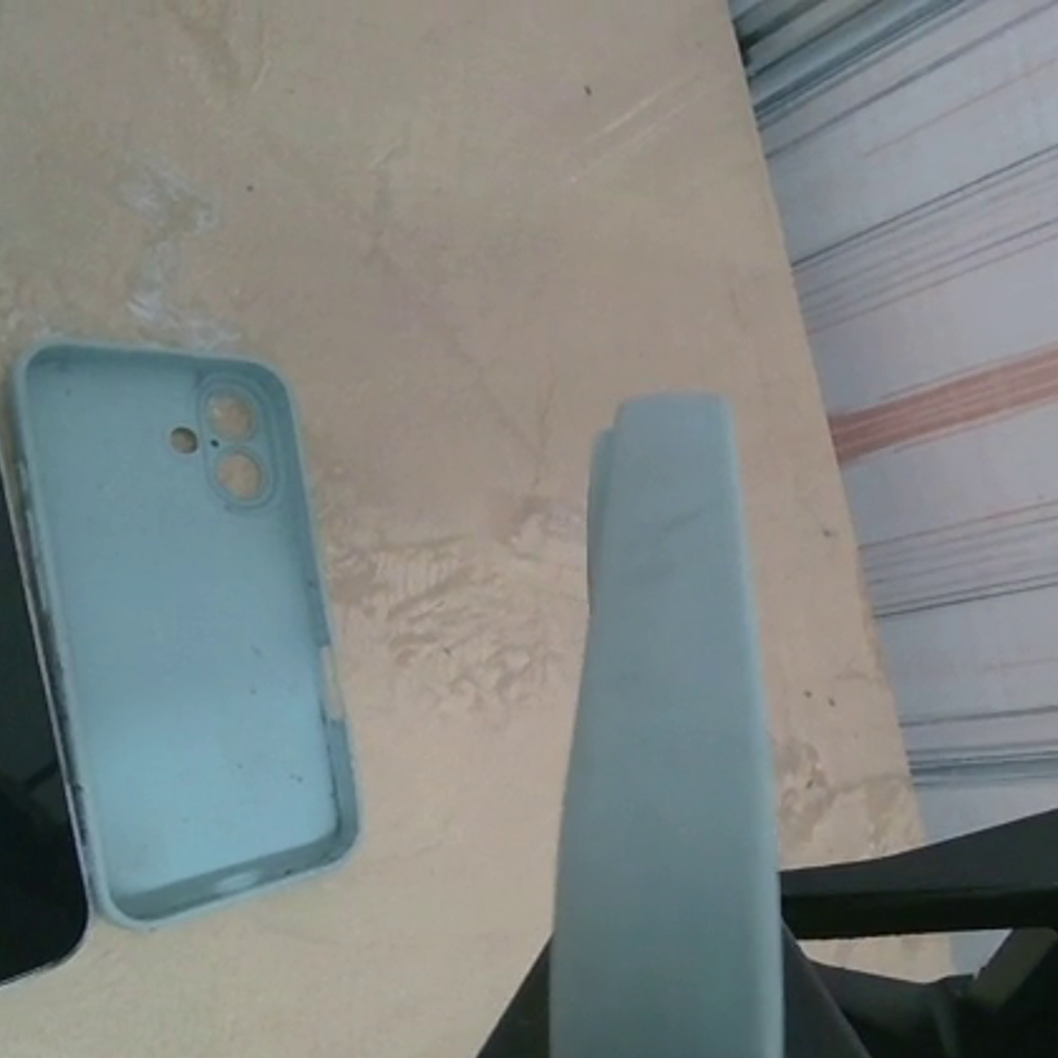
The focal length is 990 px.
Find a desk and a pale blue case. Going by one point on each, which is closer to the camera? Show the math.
Desk: pixel (484, 227), depth ~ 38.3 cm
Pale blue case: pixel (182, 656), depth ~ 26.3 cm
Compare the depths: 26.3 < 38.3
Closer: pale blue case
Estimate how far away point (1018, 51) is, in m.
0.541
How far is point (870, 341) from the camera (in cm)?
62.2
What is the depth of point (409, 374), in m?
0.342
